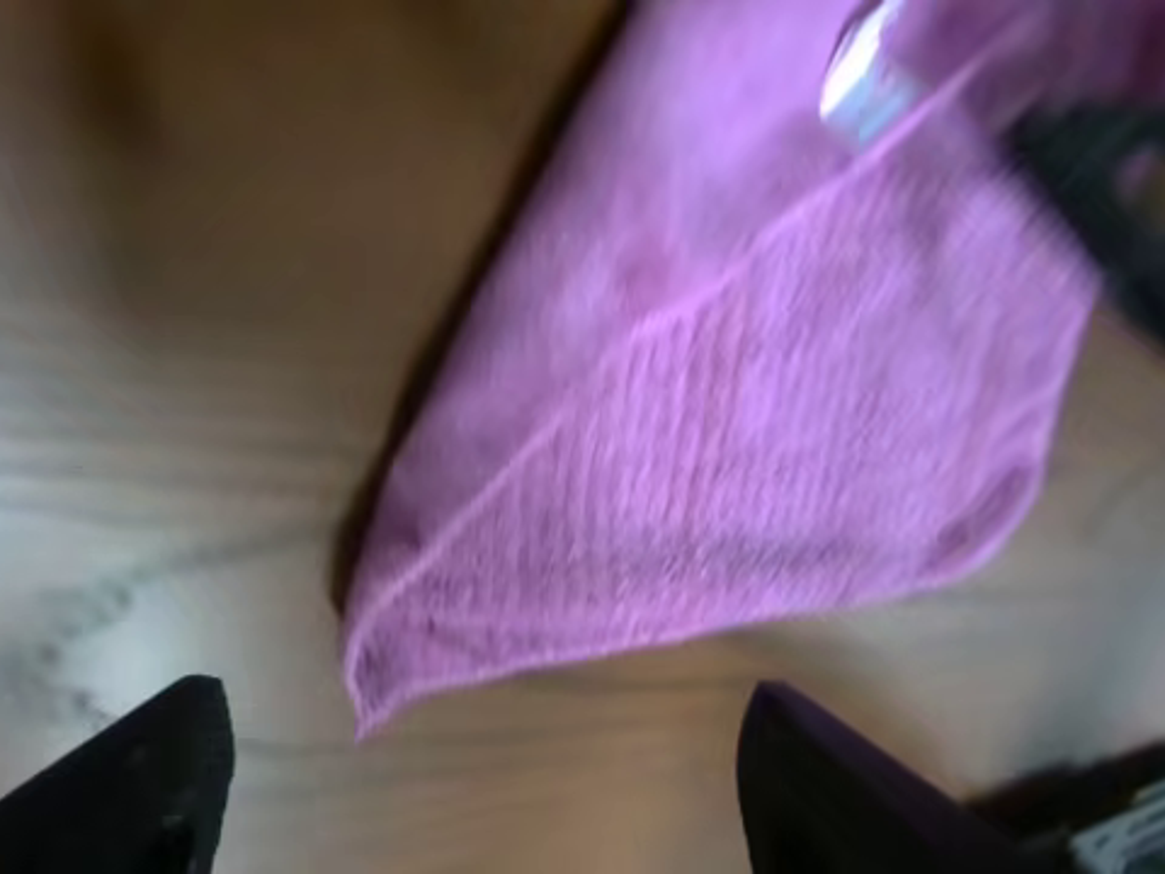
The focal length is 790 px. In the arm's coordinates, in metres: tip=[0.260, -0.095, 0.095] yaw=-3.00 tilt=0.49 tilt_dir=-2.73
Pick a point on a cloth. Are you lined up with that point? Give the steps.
Cloth: pixel (726, 440)
Where the gripper would land: (268, 449)
Error right in the image ≈ 0.137 m
Error up in the image ≈ -0.016 m
Image right, in the arm's axes = (cos(yaw), sin(yaw)) = (cos(-3.00), sin(-3.00)) = (-0.990, -0.141)
Image up, in the arm's axes = (-sin(yaw), cos(yaw)) = (0.141, -0.990)
Move = error right * image right + error up * image up = 0.137 * (-0.990, -0.141) + (-0.016) * (0.141, -0.990) = (-0.138, -0.003) m
Goal = tip + move = (0.260, -0.095) + (-0.138, -0.003) = (0.122, -0.098) m
Distance to move = sqrt((-0.138)^2 + (-0.003)^2) = 0.138 m
Lined up (within 0.02 m)? 0.138 >= 0.02, so no
